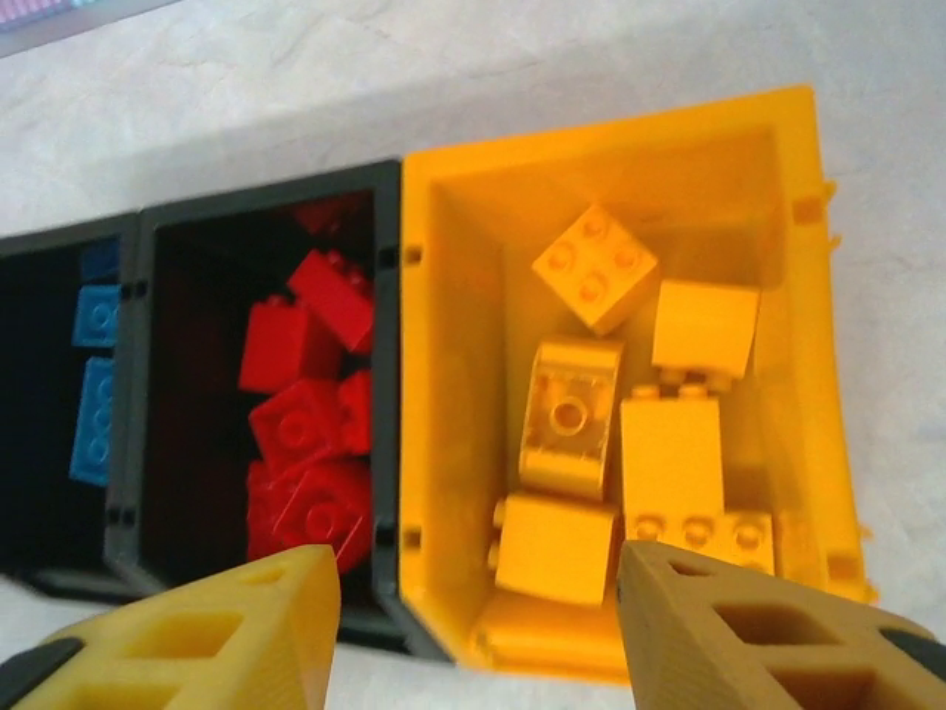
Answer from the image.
Prompt: I want to touch the yellow-orange bin at (458,222). How should I move, in my own frame? Roughly is fine.
Response: Left: 5 millimeters, up: 24 millimeters, forward: 140 millimeters

Prompt: The black bin at (67,370) — left of the gripper or not?
Response: Yep

Prompt: Along the tool's pointing axis, how far past the tip is the black bin at (67,370)? Roughly is fine.
Response: About 216 millimeters

